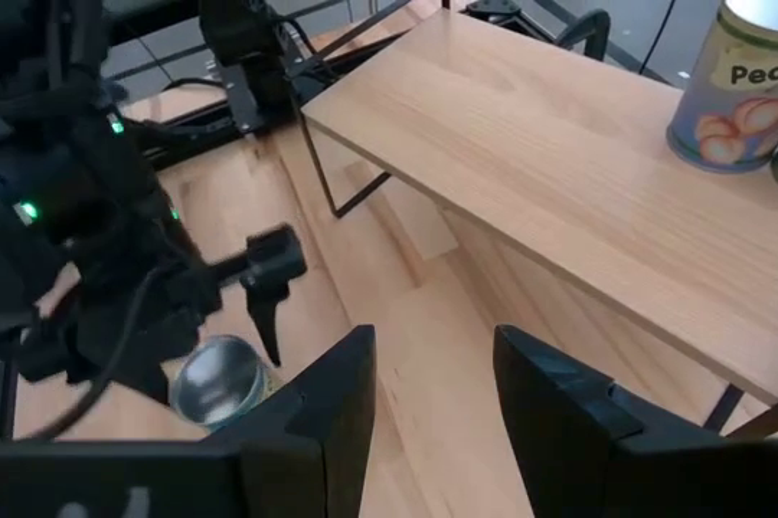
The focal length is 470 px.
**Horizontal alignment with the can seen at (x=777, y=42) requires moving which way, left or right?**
Right, that's it.

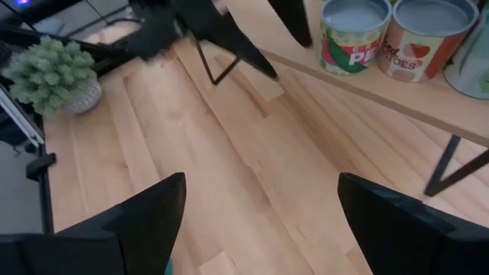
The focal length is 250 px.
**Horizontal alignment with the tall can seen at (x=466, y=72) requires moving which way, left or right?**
Right, that's it.

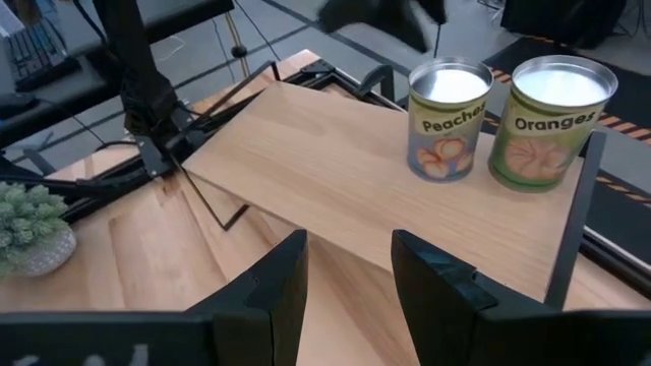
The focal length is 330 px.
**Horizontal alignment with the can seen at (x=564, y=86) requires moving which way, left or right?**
Right, that's it.

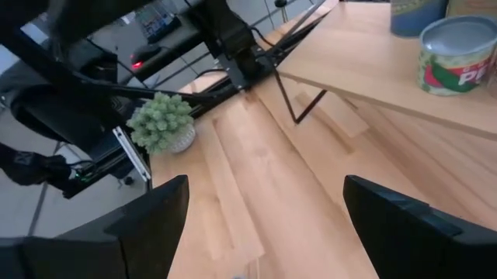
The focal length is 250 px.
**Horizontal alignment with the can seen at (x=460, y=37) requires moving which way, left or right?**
Right, that's it.

